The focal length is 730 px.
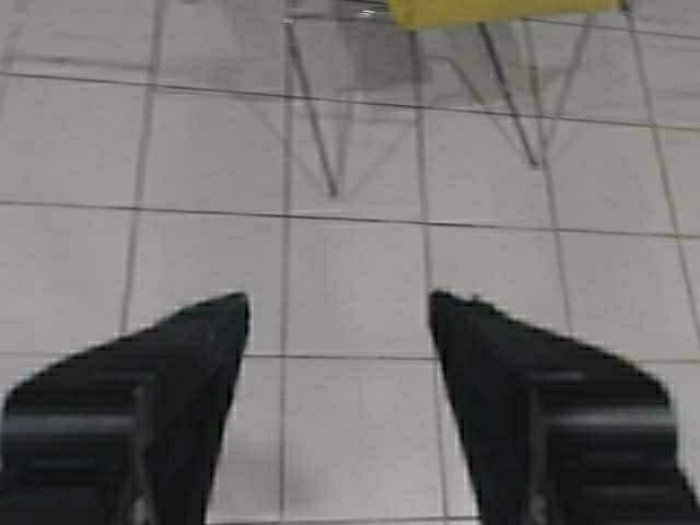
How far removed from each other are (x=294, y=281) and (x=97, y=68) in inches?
23.36

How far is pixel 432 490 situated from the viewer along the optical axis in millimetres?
1281

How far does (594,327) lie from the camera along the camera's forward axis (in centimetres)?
145.4

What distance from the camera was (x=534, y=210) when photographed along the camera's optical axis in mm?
1529

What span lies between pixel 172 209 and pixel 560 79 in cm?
91.4

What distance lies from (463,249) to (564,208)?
0.845 ft

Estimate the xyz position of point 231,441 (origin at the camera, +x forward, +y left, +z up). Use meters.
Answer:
(1.258, 0.211, -0.272)

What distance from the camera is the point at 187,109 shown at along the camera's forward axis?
57.47 inches

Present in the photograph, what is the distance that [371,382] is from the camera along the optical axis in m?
1.333

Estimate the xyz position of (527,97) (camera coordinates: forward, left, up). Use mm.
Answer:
(1619, -390, 418)

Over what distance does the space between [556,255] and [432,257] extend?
0.266 m

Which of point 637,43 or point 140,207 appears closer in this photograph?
point 140,207

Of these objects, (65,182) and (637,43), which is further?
(637,43)

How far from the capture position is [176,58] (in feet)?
4.908

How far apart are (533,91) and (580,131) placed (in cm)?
13.9

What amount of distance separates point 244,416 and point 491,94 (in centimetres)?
88.6

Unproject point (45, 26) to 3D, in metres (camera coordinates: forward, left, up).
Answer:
(1.465, 0.621, 0.522)

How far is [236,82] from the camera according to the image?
1502 millimetres

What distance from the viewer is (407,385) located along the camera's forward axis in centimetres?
134.3

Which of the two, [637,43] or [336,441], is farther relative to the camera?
[637,43]

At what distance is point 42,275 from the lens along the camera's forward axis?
129.3cm
